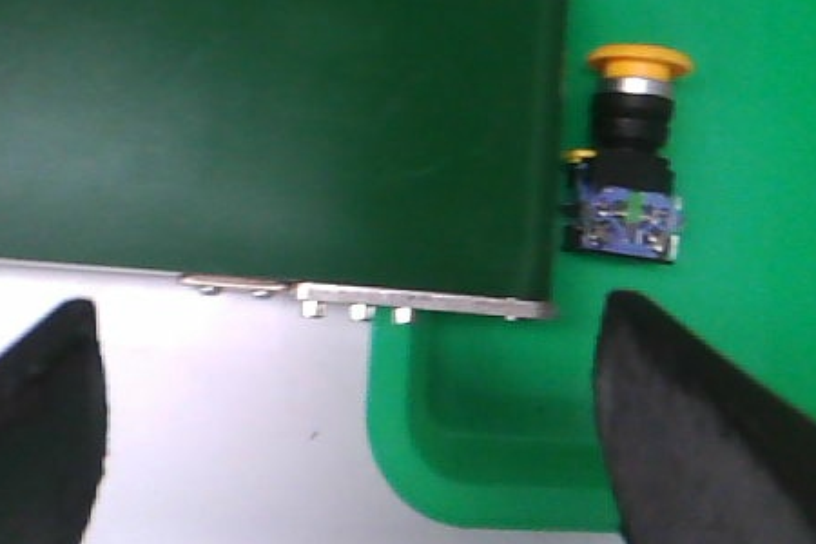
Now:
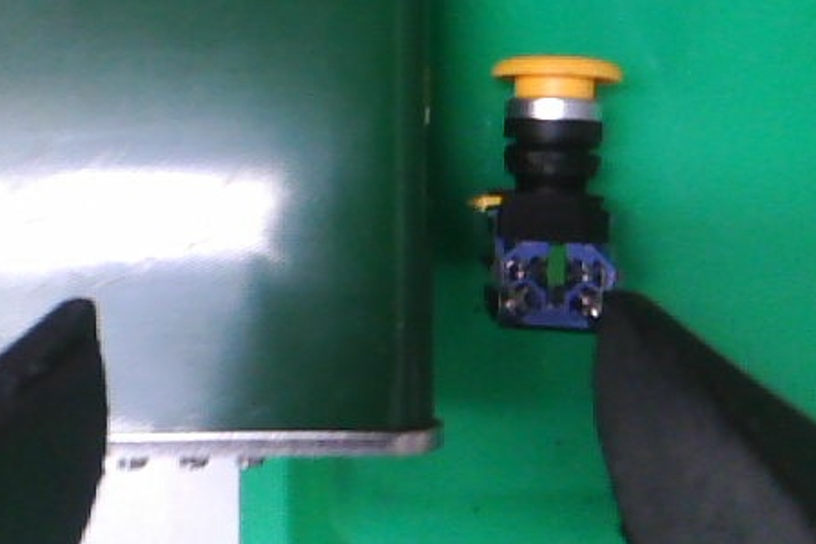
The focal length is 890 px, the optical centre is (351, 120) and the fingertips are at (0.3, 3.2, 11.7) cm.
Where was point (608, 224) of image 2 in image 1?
[674, 181]
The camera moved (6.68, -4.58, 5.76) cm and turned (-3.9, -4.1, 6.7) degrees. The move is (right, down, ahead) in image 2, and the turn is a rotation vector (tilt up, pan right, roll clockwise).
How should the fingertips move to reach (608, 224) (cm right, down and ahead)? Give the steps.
Match in image 1: (674, 181)
Lens distortion: small
Without the rotation = (674, 181) rotated by (3.9, 4.1, -6.7) degrees = (749, 78)
Disparity in y = 78 - 224 = -146 px
Pixels from centre = 78 - 120 = -42 px
Depth = (focal length * move down - pixels from centre * move ahead) / disparity = (890 * (-4.58) - (-42) * 5.76) / (-146) = (-4076.2 - (-241.92)) / (-146) = -3834.28 / (-146) = 26.3 cm
Right of the camera = (x - centre x) * depth / focal length = (608 - 351) * 26.3 / 890 = 7.6 cm
Down from the camera = (y - centre y) * depth / focal length = (224 - 120) * 26.3 / 890 = 3.1 cm
From the fingertips = (right, down, depth) - fingertips = (7.6, 3.1, 26.3) - (0.3, 3.2, 11.7) = (7.3, -0.1, 14.6) cm
Between the fingers? no
